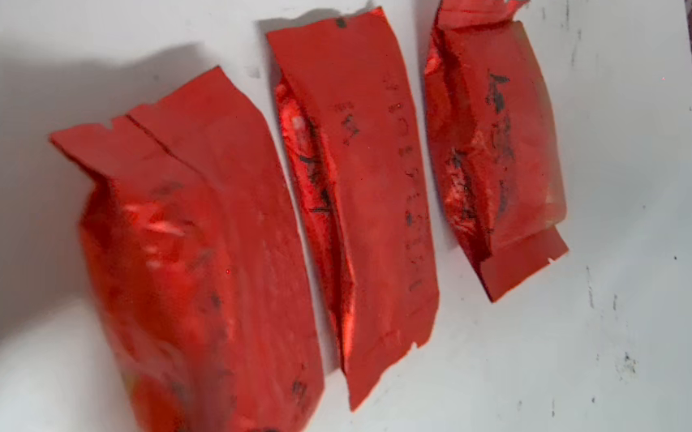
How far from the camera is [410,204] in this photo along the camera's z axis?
186mm

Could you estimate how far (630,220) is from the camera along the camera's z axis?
364mm

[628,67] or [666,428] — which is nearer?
[628,67]

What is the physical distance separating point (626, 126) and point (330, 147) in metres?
0.27

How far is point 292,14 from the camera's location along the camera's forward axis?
0.523ft

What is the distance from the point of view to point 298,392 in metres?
0.14

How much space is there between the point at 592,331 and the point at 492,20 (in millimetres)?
176

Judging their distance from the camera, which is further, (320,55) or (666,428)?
(666,428)

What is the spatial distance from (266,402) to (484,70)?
134 millimetres

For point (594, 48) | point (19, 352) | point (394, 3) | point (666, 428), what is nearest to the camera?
point (19, 352)

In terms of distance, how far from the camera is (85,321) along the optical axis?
0.385 feet

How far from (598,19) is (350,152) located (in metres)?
0.23

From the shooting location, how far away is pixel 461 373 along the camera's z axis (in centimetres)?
23.3

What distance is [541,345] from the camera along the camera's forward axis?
0.923ft

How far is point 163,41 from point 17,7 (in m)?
0.04

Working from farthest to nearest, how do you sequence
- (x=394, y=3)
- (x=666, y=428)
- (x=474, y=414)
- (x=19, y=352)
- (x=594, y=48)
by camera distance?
(x=666, y=428) → (x=594, y=48) → (x=474, y=414) → (x=394, y=3) → (x=19, y=352)

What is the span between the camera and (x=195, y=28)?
0.13 metres

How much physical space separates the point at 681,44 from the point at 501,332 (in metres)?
0.29

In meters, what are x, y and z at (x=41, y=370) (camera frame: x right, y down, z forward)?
(-0.065, 0.031, 0.111)

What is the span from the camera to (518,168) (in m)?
0.22

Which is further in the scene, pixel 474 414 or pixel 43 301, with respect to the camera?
pixel 474 414

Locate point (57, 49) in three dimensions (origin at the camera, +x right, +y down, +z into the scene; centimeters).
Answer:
(-6.4, -3.4, 10.7)

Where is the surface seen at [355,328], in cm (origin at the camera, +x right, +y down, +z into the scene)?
(0.1, 3.0, 16.9)
